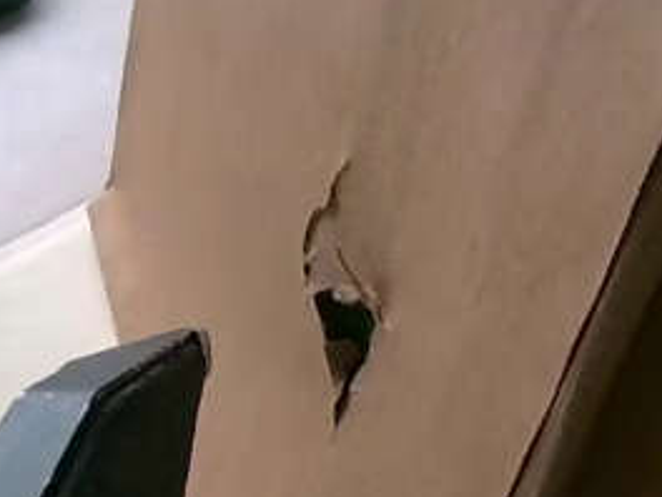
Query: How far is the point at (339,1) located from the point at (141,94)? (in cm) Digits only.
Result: 11.5
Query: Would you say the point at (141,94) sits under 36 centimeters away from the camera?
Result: yes
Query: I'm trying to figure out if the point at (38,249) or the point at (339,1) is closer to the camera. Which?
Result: point at (339,1)
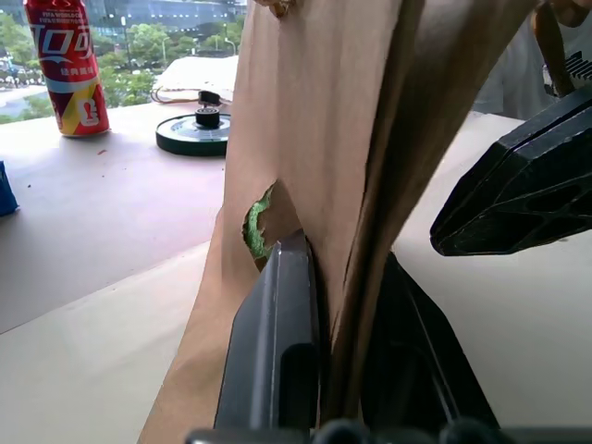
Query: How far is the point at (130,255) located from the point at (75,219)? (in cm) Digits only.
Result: 7.8
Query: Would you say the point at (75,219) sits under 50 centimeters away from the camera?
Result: yes
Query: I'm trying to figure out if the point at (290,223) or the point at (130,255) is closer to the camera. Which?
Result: point at (290,223)
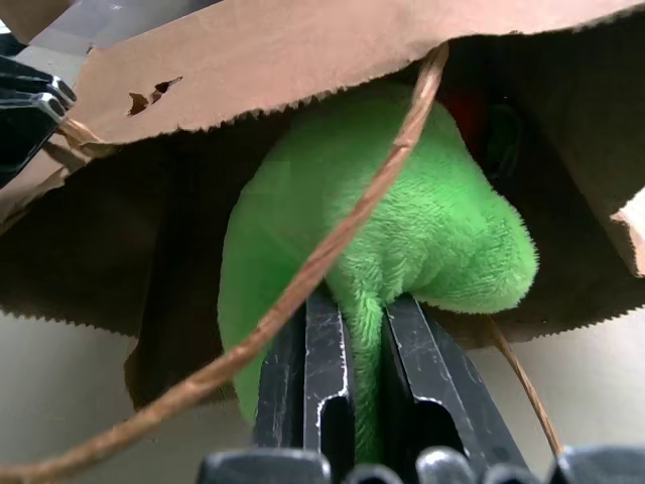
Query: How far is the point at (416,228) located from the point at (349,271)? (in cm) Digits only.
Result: 1.6
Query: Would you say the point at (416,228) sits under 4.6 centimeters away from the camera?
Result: no
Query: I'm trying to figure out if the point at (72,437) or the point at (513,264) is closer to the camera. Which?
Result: point at (513,264)
